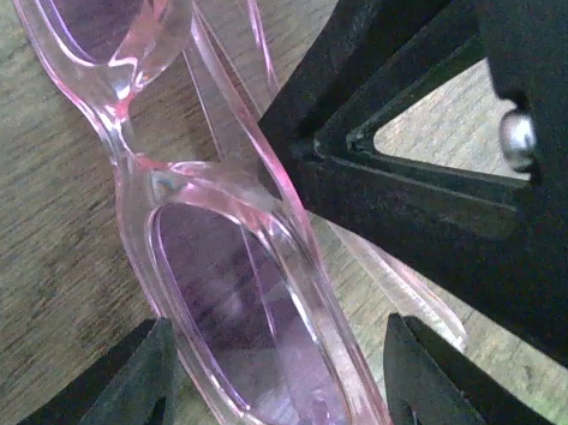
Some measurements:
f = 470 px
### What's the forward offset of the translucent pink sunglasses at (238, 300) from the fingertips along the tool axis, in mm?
13 mm.

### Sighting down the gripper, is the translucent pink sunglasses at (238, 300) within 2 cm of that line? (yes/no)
yes

